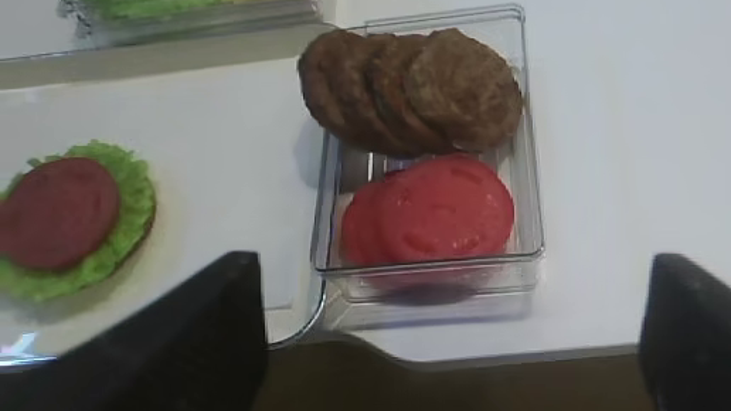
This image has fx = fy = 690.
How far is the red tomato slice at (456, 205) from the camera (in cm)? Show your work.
True span ~ 8.4 cm
Endpoints: (376, 214), (512, 200)
Span in pixels = sqrt((512 - 376)**2 + (214 - 200)**2) = 137 px
Depth = focal length * true span / span in pixels = 690 * 8.4 / 137 = 42.3 cm
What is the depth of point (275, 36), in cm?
53.7
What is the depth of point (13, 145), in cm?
53.9
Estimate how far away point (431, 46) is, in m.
0.454
